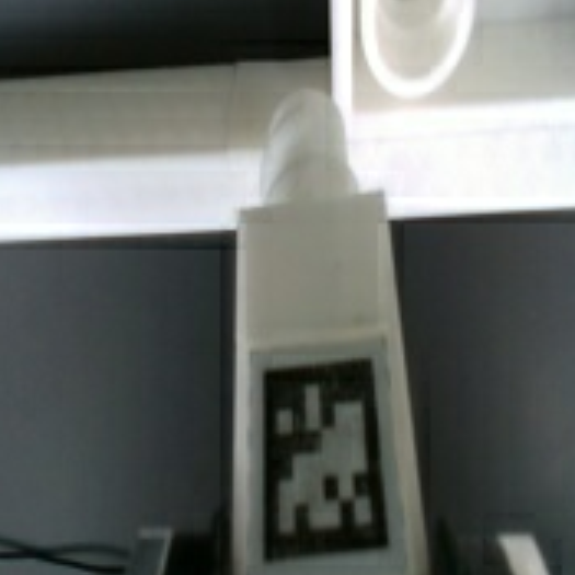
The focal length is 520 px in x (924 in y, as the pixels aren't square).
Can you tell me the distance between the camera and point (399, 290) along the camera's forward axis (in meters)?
0.240

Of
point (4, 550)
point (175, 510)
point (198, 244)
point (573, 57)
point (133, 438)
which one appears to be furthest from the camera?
point (4, 550)

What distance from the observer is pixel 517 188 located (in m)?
0.176

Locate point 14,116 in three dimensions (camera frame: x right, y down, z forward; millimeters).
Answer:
(-99, -35, 192)

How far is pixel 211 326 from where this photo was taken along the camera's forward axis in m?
0.258

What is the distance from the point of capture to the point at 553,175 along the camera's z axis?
0.568 feet

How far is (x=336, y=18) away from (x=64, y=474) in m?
0.254

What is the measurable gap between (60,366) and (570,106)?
24.5 centimetres

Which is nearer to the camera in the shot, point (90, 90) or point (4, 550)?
point (90, 90)

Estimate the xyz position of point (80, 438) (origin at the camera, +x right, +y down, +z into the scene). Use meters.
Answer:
(-0.120, 0.050, 0.307)

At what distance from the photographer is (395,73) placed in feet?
0.525

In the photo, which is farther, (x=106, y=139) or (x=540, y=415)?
(x=540, y=415)

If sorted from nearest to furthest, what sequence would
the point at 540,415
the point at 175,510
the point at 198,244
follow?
the point at 198,244 < the point at 540,415 < the point at 175,510

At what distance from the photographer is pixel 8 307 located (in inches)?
10.29

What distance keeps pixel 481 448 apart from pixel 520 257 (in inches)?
3.41

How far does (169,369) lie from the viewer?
0.275m

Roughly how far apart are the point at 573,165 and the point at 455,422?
0.128 meters

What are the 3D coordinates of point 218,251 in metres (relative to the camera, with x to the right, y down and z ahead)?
(-0.031, -0.009, 0.236)

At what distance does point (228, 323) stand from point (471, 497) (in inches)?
6.48

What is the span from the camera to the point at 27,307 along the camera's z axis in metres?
0.260

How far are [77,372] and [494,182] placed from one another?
21.5 cm

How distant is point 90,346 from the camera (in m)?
0.271

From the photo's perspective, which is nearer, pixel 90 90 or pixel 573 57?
pixel 573 57
